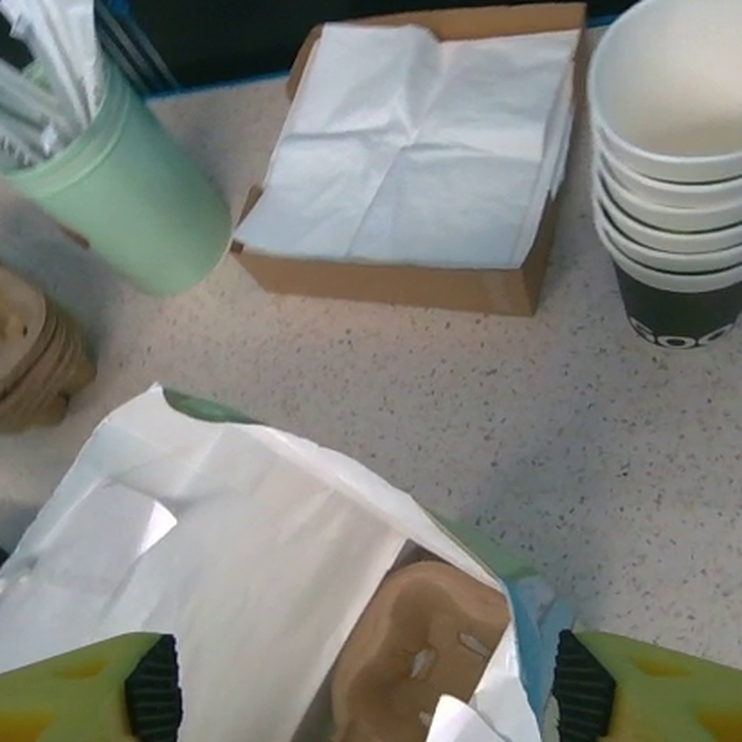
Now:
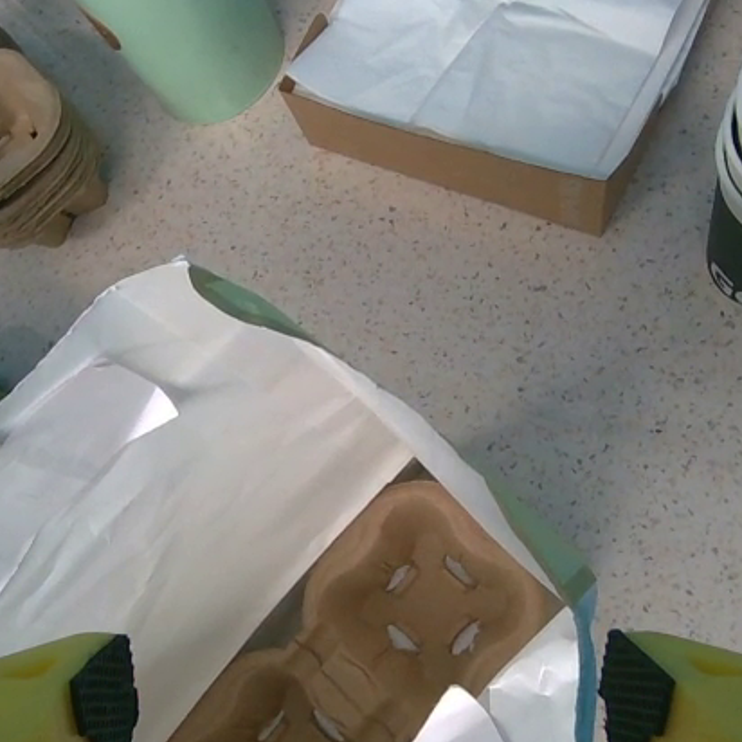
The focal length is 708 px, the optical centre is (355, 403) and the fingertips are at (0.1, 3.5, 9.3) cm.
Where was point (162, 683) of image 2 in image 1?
out of view
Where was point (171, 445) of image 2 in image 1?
[178, 555]
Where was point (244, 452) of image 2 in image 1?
[244, 556]
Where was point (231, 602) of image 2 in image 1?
[262, 711]
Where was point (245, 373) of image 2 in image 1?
[231, 479]
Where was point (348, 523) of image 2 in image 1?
[358, 615]
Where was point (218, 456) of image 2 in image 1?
[222, 562]
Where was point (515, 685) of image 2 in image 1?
[492, 679]
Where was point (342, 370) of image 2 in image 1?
[314, 460]
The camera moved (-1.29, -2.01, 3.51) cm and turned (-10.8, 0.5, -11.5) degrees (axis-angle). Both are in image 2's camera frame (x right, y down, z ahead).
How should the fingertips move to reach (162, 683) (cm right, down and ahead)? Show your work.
Same point in image 1: out of view, so can't triangulate
Depth by eye ~ 32.0 cm
Right of the camera ~ -8.8 cm
Down from the camera ~ 12.8 cm
Offset = (right, down, depth) - fingertips = (-8.8, 12.8, 32.0) - (0.1, 3.5, 9.3) = (-8.9, 9.3, 22.7) cm
Between the fingers? no
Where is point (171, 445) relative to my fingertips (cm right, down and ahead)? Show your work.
Same point in image 1: (178, 555)
Lens distortion: small
Corrected for the turn = (178, 555) rotated by (10.8, -0.5, 11.5) degrees = (161, 382)
Parallax in y = 382 - 445 = -63 px
Pixels from centre = 382 - 403 = -21 px
Depth = (focal length * move down - pixels from centre * move ahead) / parallax = (708 * (-2.01) - (-21) * 3.51) / (-63) = (-1423.08 - (-73.71)) / (-63) = -1349.37 / (-63) = 21.4 cm
Right of the camera = (x - centre x) * depth / focal length = (171 - 355) * 21.4 / 708 = -5.6 cm
Down from the camera = (y - centre y) * depth / focal length = (445 - 403) * 21.4 / 708 = 1.3 cm
Offset = (right, down, depth) - fingertips = (-5.6, 1.3, 21.4) - (0.1, 3.5, 9.3) = (-5.7, -2.2, 12.1) cm
Between the fingers? no
